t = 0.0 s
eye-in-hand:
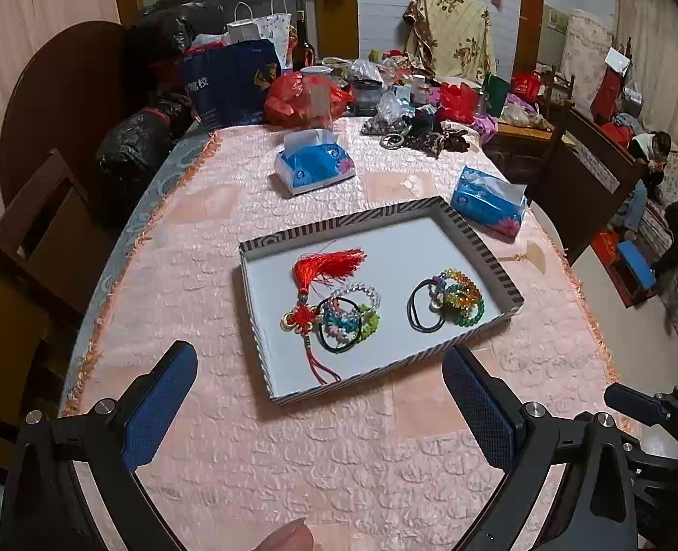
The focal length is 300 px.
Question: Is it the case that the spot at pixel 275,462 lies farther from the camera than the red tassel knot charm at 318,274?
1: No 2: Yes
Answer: 1

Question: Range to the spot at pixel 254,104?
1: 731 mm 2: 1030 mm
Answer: 1

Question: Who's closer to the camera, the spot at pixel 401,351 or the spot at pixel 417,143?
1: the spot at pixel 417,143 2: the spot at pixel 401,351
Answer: 2

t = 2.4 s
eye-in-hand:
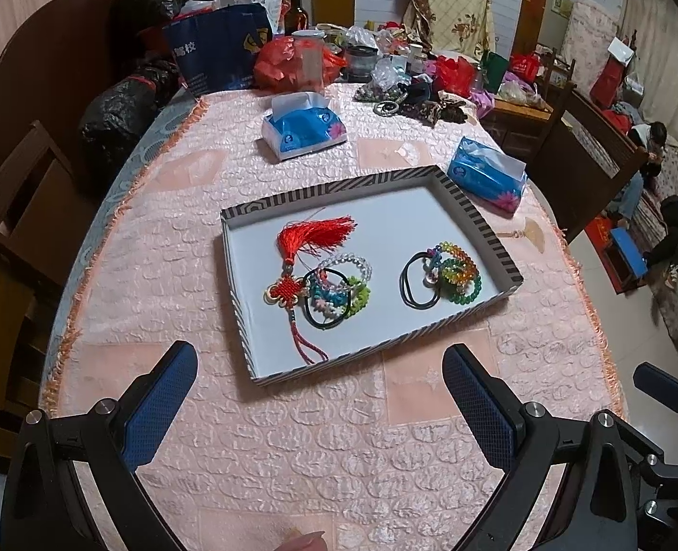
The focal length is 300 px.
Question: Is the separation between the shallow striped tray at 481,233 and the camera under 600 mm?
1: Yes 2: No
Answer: 1

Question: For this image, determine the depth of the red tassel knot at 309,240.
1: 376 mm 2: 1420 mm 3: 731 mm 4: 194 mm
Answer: 1

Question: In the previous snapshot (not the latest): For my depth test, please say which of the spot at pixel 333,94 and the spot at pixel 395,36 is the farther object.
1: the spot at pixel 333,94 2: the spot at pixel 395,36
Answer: 2

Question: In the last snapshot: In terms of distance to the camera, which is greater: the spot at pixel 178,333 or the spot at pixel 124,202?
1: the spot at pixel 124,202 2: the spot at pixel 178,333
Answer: 1

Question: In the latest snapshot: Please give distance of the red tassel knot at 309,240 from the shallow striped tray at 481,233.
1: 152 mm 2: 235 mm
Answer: 2

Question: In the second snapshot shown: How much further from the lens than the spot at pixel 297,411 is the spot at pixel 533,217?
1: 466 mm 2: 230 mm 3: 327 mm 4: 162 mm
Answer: 4

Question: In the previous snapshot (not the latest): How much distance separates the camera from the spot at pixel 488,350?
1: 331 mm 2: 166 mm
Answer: 1

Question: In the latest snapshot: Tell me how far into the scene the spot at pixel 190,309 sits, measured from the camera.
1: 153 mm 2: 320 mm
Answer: 2

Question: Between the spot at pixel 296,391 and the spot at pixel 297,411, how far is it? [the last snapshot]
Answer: 21 mm

